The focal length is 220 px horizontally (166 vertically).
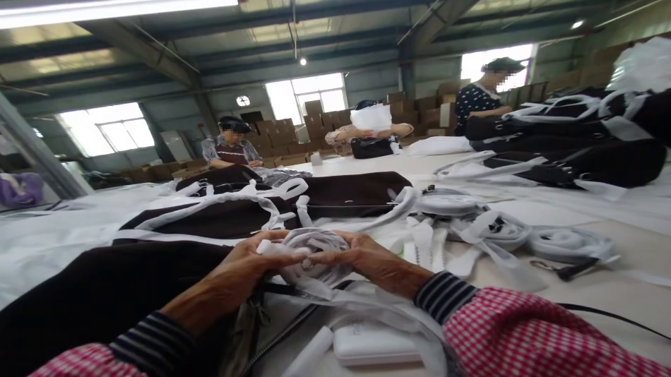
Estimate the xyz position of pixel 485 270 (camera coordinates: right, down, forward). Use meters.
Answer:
(0.227, 0.165, 0.348)

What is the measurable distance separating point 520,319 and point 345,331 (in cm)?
17.0

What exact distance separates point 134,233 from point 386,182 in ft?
1.972

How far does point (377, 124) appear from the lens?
4.842ft

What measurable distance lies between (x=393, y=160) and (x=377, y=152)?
0.603ft

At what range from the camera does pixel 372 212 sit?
52.7 centimetres

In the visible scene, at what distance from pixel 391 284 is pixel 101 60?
7.428 metres

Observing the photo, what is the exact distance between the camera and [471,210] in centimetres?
42.2

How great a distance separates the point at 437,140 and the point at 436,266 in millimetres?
1237

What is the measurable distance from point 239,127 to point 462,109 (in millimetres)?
1660

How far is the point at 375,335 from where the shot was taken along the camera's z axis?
23.3 cm

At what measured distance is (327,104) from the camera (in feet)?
17.627

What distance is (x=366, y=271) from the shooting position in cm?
26.5

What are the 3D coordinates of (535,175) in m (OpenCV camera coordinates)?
(0.549, -0.046, 0.656)

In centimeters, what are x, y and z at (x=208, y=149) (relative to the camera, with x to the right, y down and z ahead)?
(-92.0, -37.4, 154.7)

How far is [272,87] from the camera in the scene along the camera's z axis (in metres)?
5.466

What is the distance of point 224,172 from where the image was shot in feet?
3.274

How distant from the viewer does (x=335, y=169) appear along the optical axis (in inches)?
54.48
